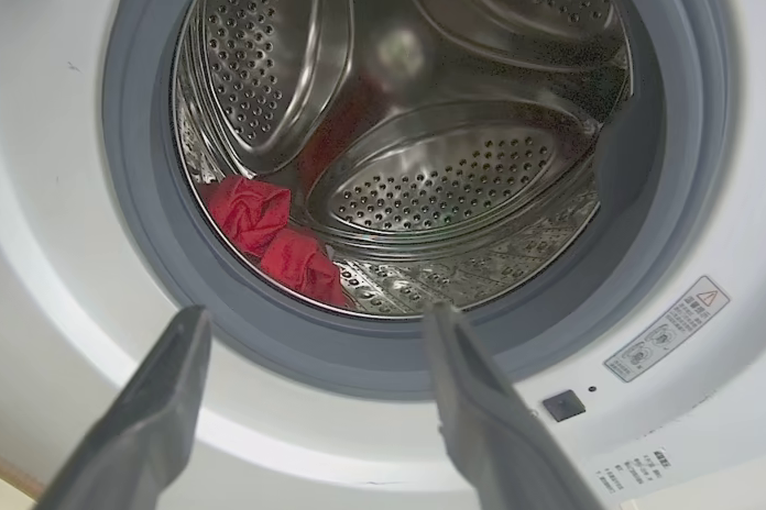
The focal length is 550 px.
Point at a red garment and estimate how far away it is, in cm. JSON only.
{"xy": [294, 266], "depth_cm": 49.3}
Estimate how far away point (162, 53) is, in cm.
29.6
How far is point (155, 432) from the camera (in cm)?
8.2
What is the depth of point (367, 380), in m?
0.397
